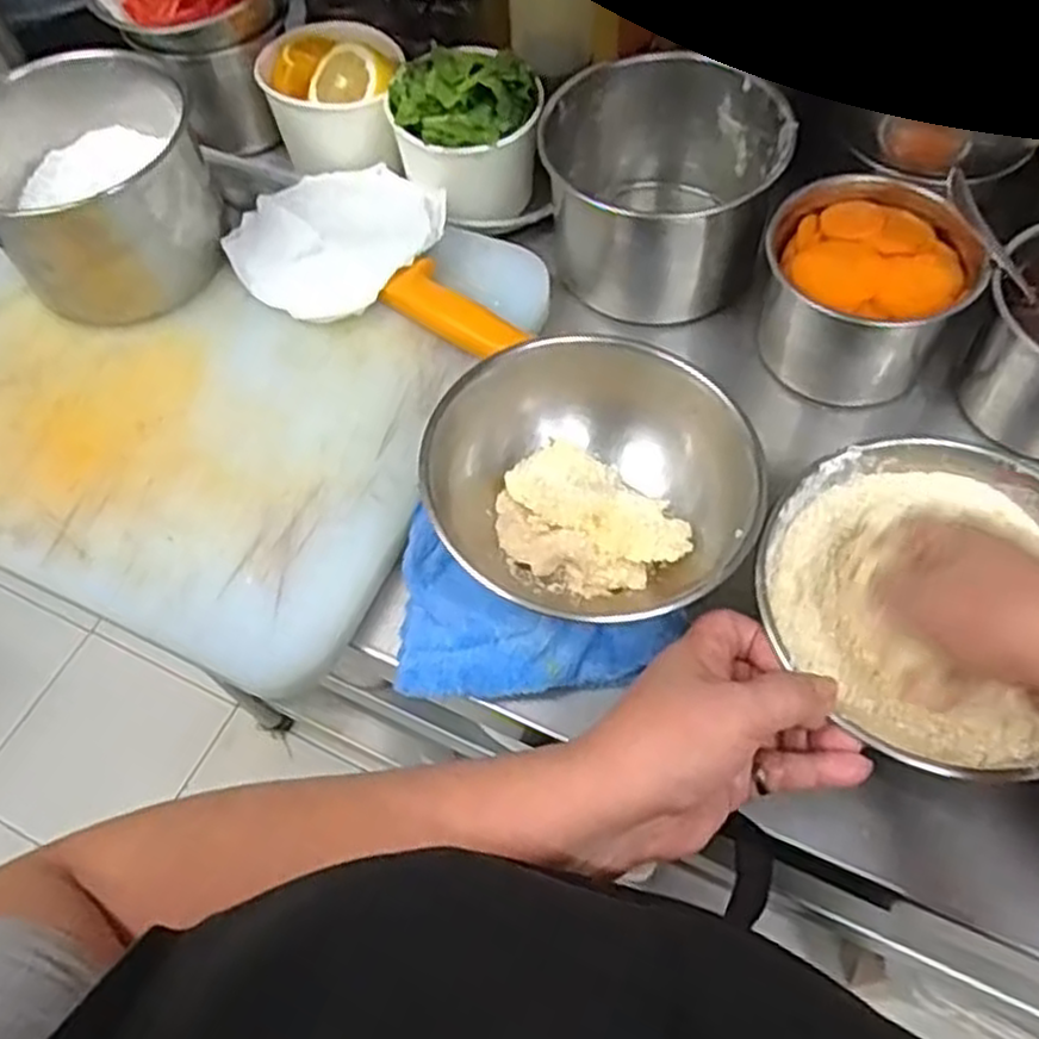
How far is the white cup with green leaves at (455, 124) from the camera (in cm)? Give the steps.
Opposite edges: (464, 46), (464, 223)
Physical size: about 12.3 cm
Size in pixels = 223 - 46 = 177 px
Focal length: about 870 px
Depth = focal length * physical size / size in pixels = 870 * 12.3 / 177 = 60.5 cm
